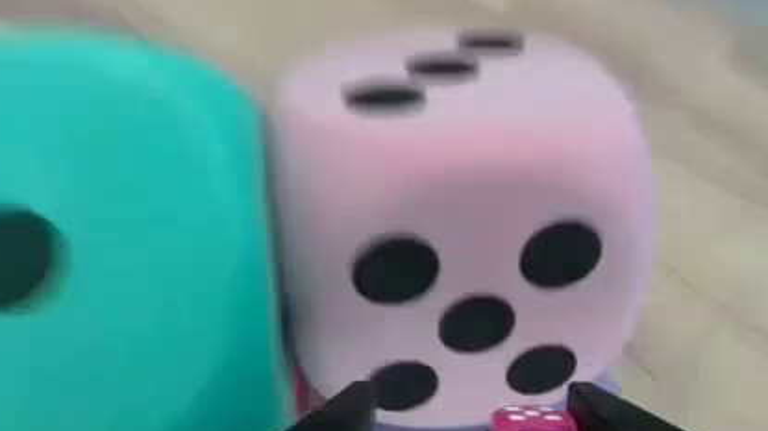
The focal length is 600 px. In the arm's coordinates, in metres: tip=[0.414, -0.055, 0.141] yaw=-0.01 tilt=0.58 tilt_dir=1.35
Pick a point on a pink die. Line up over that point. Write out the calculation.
Pink die: pixel (459, 245)
Going straight down, the gripper lands at: (446, 407)
Gap right in the picture ≈ -0.002 m
Gap up in the picture ≈ 0.029 m
Picture right, in the arm's axes = (cos(yaw), sin(yaw)) = (cos(-0.01), sin(-0.01)) = (1.000, -0.010)
Picture up, in the arm's axes = (-sin(yaw), cos(yaw)) = (0.010, 1.000)
Move = gap right * picture right + gap up * picture up = -0.002 * (1.000, -0.010) + 0.029 * (0.010, 1.000) = (-0.002, 0.029) m
New position = tip + move = (0.414, -0.055) + (-0.002, 0.029) = (0.412, -0.026) m
Distance to move = sqrt((-0.002)^2 + 0.029^2) = 0.029 m
Already lined up (within 0.02 m)? 0.029 >= 0.02, so no
